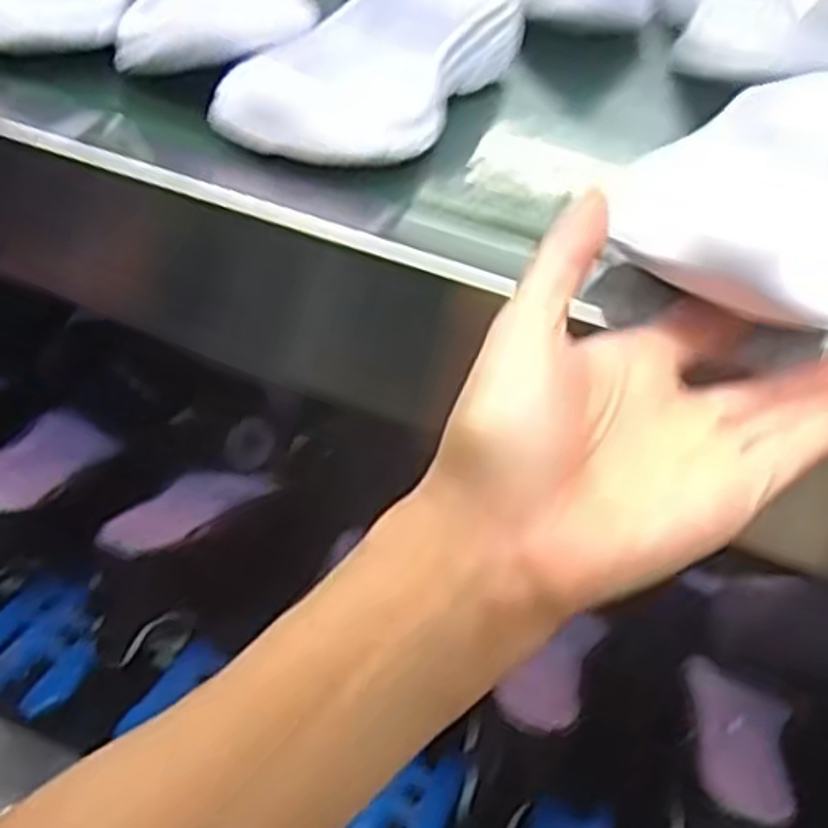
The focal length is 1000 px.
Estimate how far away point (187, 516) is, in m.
0.768
